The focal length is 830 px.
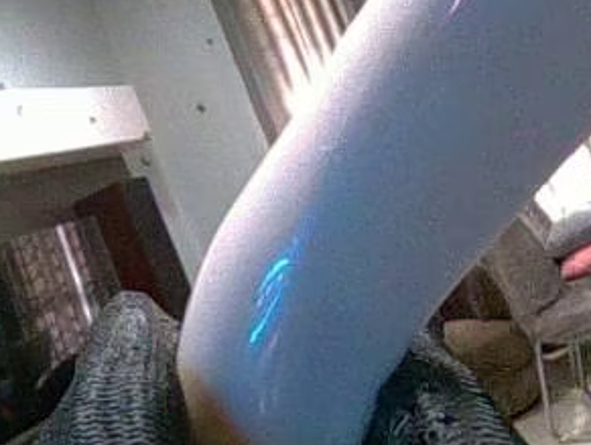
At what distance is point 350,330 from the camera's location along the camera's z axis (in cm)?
7.5

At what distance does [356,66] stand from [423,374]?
0.096 feet

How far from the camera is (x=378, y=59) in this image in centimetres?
7.7

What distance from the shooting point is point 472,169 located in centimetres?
7.6

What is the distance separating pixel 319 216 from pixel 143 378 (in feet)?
0.074

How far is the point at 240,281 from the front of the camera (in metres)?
0.077

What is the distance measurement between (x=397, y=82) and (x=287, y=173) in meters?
0.013

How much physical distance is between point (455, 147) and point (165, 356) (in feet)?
0.114

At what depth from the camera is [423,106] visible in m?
0.075

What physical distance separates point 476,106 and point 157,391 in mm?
38

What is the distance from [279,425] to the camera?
75mm

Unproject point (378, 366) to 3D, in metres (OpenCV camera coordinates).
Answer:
(0.007, 0.013, 0.076)

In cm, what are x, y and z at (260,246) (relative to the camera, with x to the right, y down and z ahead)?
(-0.3, 0.2, 7.6)

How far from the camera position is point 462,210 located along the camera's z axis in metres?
0.077

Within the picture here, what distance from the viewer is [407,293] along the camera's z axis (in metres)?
0.076

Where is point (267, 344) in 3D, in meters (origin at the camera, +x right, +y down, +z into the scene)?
(-0.003, 0.011, 0.075)

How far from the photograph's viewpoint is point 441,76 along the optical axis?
7.5 cm

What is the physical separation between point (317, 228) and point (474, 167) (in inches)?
0.58
